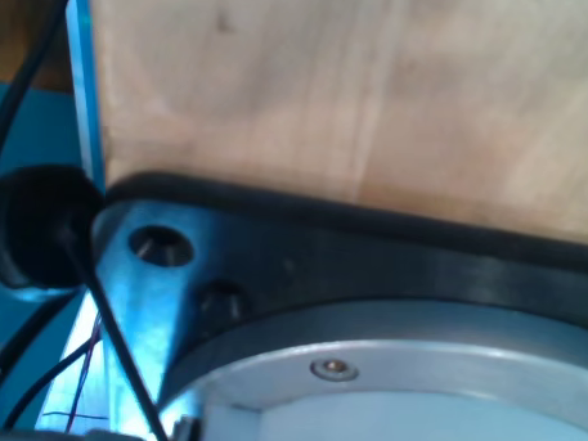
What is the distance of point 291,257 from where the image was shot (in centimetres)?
13.8

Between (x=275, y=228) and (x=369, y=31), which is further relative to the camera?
(x=275, y=228)

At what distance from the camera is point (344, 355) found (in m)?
0.138

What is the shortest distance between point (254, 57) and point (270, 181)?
25 mm

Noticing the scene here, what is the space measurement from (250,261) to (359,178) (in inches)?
1.03

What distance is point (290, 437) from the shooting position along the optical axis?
142mm

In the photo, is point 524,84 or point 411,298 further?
point 411,298

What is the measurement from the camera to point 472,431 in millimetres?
135

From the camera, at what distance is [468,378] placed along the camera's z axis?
5.48 inches

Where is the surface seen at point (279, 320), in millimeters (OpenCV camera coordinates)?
(-3, 18, 139)

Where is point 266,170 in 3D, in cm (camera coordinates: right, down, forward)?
(-0.5, -0.8, 13.0)

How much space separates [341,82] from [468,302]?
4.5 centimetres

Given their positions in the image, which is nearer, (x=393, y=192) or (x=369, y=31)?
(x=369, y=31)

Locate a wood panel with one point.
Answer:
(373, 34)

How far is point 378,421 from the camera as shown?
0.450 feet

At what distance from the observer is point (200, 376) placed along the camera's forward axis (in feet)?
0.485

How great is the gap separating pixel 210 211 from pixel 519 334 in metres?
0.055

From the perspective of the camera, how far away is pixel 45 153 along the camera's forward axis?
1353 mm
